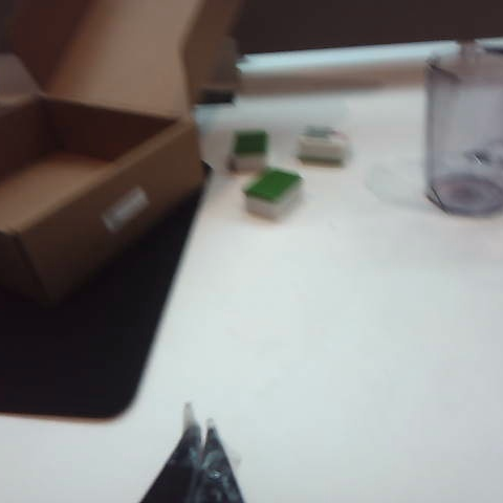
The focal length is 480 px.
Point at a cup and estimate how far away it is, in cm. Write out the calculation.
Location: (483, 128)
Edge pixels: (474, 216), (493, 47)
Apparent span = sqrt((493 - 474)^2 + (216 - 47)^2) = 170 px
Actual span ≈ 12.4 cm
Depth = focal length * actual span / apparent span = 480 * 12.4 / 170 = 35.0 cm
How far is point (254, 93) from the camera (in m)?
0.625
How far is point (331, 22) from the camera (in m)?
0.648
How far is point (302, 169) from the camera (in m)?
0.448
